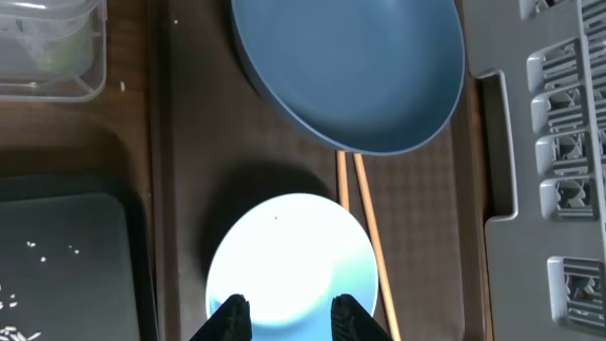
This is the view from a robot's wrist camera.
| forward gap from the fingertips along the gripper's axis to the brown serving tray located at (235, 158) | 16.4 centimeters. |
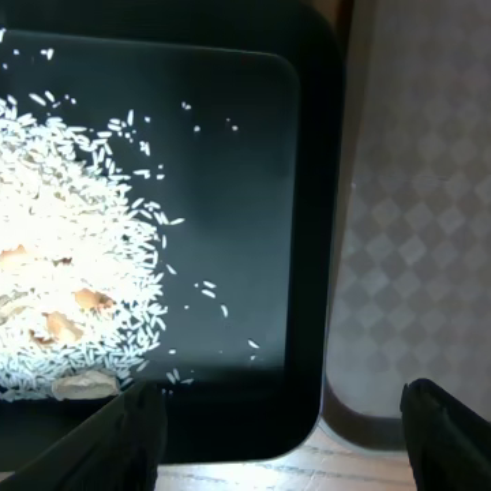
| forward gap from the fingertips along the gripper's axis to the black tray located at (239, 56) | 14.3 centimeters. |
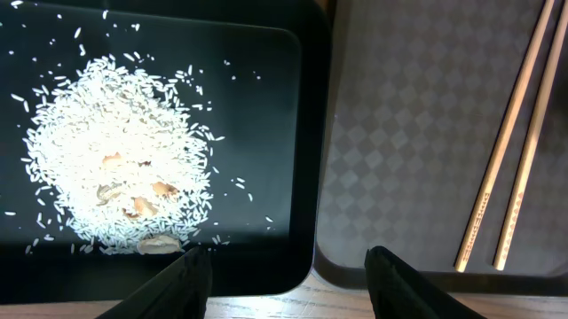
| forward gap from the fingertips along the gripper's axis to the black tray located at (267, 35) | 14.2 centimeters. |
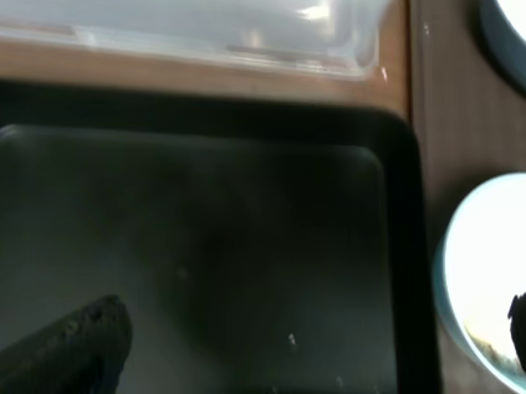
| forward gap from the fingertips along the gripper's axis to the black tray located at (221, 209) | 14.1 centimeters. |
